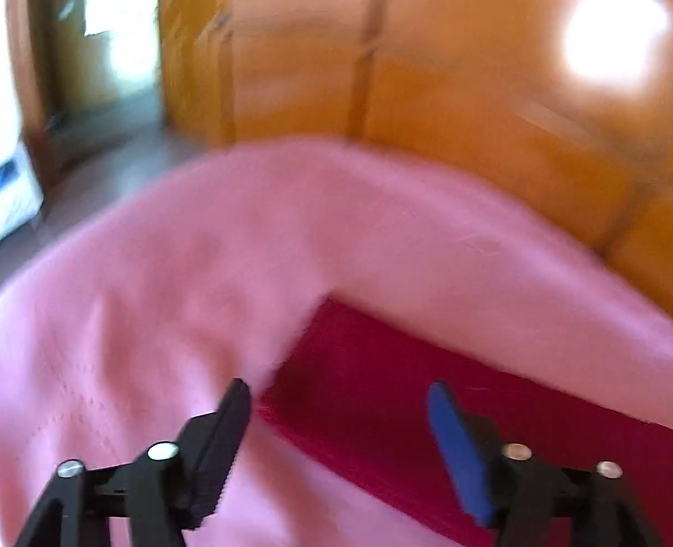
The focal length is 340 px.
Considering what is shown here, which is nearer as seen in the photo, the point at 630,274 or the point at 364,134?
the point at 630,274

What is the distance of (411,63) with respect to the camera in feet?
1.184

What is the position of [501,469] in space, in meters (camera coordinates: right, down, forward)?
(0.042, 0.048, 0.067)

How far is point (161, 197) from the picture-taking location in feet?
0.928

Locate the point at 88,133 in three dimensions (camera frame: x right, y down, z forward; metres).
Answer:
(-1.751, -1.033, 1.771)

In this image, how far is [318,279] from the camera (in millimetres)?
256

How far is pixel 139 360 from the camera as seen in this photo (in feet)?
0.613

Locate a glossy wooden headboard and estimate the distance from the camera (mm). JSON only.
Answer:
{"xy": [451, 71], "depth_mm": 335}

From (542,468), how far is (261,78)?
0.652 metres

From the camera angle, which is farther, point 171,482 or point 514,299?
point 514,299

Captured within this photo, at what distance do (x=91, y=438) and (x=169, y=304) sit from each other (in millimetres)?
110

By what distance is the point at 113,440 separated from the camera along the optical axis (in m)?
0.148

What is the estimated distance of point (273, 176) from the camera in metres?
0.331

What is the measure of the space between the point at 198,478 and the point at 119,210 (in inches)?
11.12

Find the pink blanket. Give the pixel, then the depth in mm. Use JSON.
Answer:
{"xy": [176, 291], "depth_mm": 227}

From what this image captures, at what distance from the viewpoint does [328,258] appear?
27.1 cm

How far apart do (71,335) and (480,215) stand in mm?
388

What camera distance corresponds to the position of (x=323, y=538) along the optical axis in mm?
134

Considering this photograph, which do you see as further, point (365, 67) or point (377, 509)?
point (365, 67)
